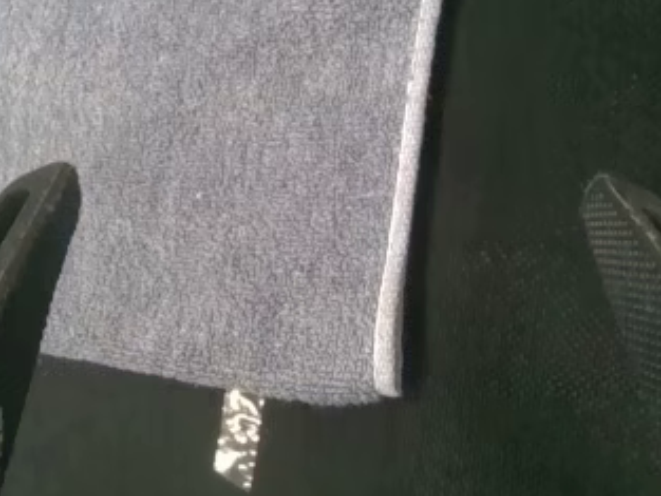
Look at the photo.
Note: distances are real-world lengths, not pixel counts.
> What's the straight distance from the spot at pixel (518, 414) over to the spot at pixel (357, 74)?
~10.3 cm
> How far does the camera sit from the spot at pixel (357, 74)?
~19.9 cm
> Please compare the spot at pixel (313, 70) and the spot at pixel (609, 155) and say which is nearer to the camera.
The spot at pixel (609, 155)
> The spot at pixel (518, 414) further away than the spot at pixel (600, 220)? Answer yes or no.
Yes
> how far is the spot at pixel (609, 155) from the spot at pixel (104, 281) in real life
~15.9 cm
